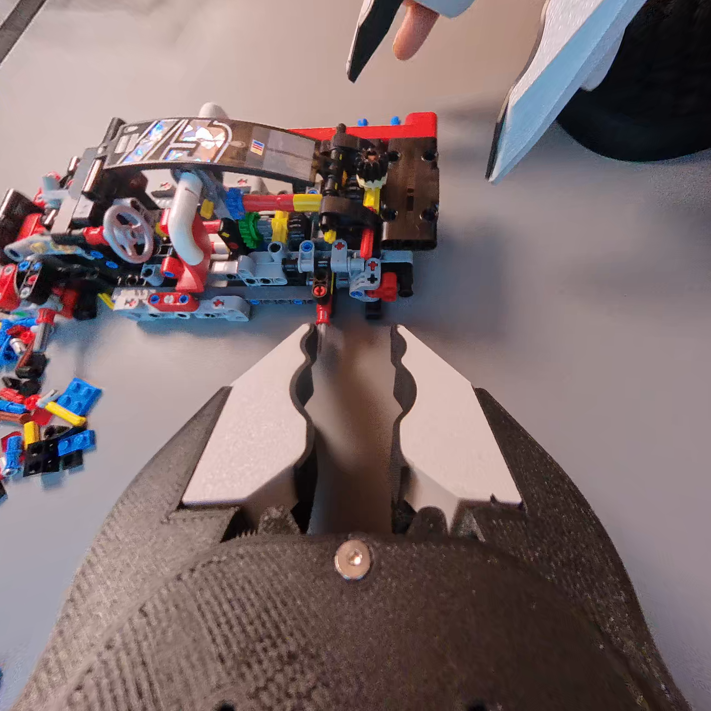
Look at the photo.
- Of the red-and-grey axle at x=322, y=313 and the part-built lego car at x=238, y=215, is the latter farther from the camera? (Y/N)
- N
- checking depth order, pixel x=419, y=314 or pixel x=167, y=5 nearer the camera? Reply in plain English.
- Pixel x=419, y=314, I think.
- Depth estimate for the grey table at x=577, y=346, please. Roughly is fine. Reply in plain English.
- Close to 15 cm.
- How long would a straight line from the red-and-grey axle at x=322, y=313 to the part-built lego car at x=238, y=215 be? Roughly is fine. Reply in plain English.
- It's about 6 cm.
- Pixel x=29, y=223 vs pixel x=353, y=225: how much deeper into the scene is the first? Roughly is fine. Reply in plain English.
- Just about 4 cm.
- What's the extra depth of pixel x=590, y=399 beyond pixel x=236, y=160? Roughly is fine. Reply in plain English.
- About 3 cm.
